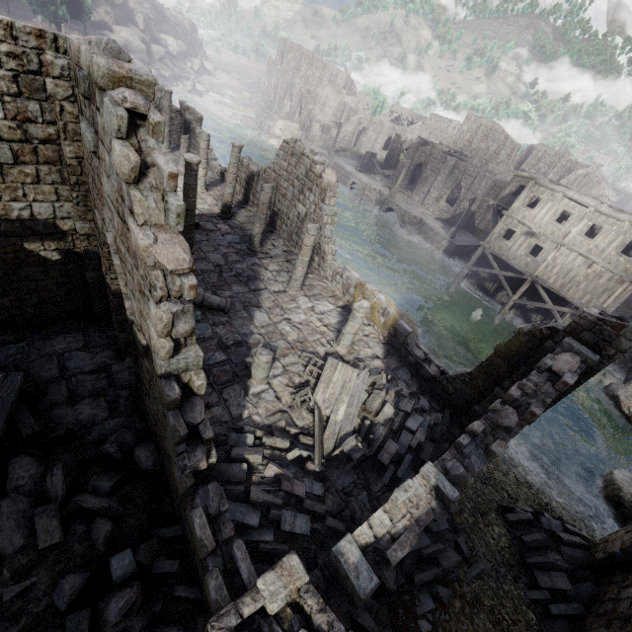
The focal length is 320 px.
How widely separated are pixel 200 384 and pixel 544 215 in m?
27.6

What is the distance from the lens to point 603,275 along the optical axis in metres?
21.4

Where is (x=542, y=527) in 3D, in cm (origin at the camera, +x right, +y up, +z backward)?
(760, -711, -1060)

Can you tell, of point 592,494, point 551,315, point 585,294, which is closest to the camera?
point 592,494

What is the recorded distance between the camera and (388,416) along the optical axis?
9891mm

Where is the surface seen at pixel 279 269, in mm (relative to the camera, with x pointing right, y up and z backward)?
(-1782, 2319, -15625)

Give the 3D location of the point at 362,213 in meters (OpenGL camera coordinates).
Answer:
(5.72, 12.46, -38.53)

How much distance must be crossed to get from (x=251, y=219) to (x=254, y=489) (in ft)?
50.9

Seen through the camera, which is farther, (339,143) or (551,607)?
(339,143)

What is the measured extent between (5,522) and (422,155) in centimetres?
4887

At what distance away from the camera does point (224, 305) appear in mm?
11805

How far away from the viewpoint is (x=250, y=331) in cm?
1159

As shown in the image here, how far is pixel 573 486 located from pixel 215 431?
1672 cm

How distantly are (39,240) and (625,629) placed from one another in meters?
15.9

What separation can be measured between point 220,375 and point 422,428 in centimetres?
636

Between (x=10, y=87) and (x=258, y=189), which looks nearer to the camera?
(x=10, y=87)

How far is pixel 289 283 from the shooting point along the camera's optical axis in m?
14.1

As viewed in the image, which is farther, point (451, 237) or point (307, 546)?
point (451, 237)

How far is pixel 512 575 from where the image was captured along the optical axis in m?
8.85

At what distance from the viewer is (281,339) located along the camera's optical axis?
39.0 feet

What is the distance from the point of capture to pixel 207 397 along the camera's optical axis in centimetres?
891

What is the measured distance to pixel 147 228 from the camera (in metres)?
4.77

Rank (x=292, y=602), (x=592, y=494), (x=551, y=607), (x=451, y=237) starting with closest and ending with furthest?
1. (x=292, y=602)
2. (x=551, y=607)
3. (x=592, y=494)
4. (x=451, y=237)
